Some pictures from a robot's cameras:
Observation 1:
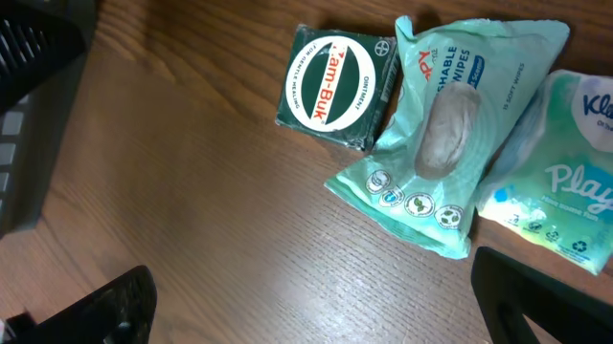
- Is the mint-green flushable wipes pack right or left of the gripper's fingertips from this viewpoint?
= right
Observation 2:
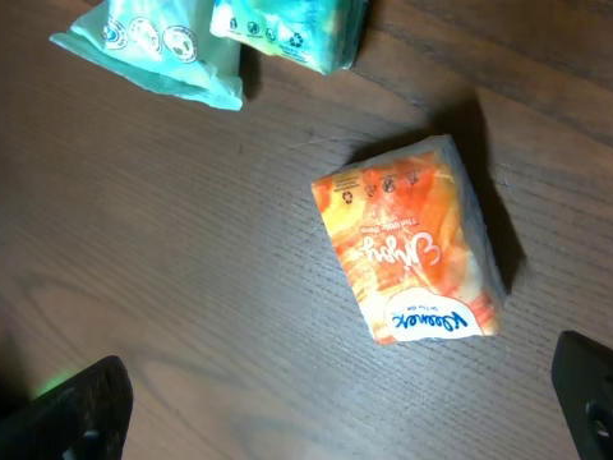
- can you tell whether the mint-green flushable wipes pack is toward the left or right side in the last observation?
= left
